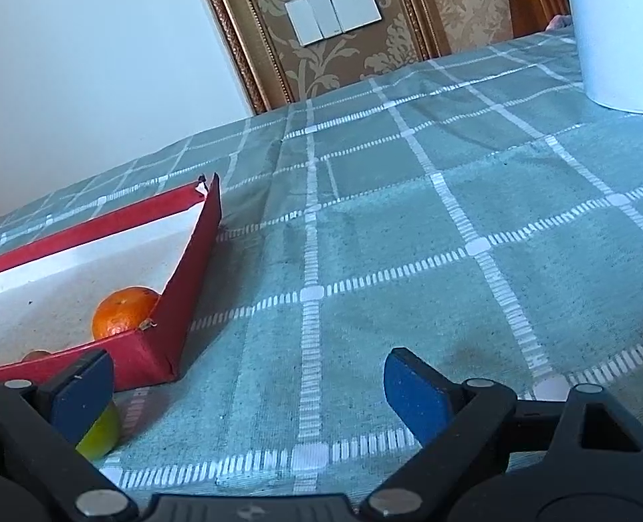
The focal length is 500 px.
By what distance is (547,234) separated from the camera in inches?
9.50

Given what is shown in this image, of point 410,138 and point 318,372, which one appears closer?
point 318,372

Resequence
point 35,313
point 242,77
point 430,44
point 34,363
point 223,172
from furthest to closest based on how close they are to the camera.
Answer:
1. point 430,44
2. point 242,77
3. point 223,172
4. point 35,313
5. point 34,363

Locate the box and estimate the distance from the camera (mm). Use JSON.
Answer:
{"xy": [162, 359], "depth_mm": 228}

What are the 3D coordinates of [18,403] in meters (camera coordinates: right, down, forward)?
(-0.053, 0.027, 0.075)

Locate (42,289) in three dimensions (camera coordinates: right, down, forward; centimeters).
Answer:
(-23.8, 2.7, 38.2)

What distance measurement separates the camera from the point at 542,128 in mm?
351

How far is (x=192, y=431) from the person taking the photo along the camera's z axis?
20.1cm

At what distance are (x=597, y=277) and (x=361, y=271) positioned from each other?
0.124m

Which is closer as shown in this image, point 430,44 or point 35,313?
point 35,313

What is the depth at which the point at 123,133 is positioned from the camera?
3.035 ft

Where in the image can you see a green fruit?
(99, 433)

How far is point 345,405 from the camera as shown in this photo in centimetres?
19.1

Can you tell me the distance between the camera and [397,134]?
0.439 m

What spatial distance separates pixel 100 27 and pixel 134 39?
7.4 cm

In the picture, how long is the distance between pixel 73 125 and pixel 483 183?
86.1 cm

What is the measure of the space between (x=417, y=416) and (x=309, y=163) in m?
0.356

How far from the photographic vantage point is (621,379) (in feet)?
0.499

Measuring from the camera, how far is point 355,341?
22.2 cm
